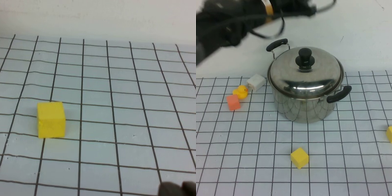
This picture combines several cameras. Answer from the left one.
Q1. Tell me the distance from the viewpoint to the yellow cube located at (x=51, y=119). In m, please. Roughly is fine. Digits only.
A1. 0.39

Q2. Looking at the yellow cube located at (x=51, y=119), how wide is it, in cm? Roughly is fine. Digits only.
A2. 4

